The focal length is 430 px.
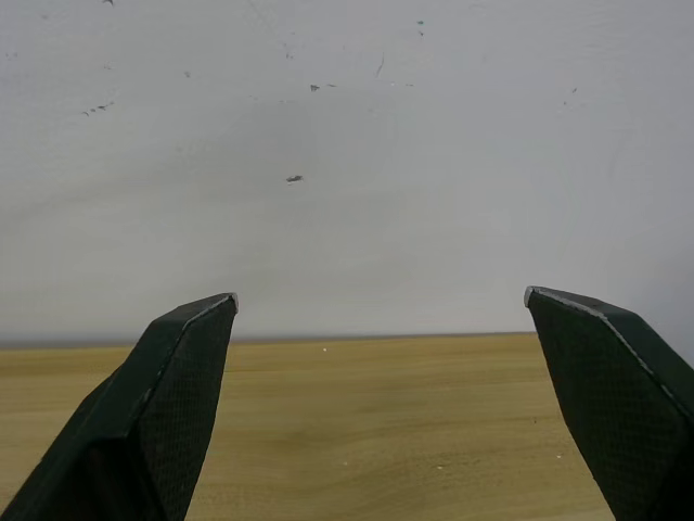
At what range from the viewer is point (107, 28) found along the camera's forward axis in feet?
0.79

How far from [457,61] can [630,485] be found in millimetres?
255

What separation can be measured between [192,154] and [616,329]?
286mm

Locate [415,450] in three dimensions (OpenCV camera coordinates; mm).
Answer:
(42, 114, 254)

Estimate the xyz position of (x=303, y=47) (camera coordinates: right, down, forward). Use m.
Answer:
(-0.026, -0.128, 0.253)

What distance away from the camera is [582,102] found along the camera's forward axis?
11.22 inches

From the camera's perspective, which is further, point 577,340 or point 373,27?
point 373,27

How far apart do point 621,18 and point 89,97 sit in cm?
33.1

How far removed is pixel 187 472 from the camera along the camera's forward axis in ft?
0.23

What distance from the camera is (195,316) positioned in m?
0.08

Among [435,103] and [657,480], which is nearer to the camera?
[657,480]

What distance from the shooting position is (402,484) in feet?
0.78

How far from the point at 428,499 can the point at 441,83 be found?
250 mm

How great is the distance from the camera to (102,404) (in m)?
0.06

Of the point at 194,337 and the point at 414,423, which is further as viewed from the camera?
the point at 414,423

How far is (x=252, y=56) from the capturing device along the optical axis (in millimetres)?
255

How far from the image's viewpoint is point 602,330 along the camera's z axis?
0.07 meters

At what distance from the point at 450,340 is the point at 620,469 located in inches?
10.23

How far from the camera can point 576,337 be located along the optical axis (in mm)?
80

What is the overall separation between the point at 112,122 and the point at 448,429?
0.971ft

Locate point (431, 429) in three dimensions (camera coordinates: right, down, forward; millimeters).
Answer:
(53, 106, 265)
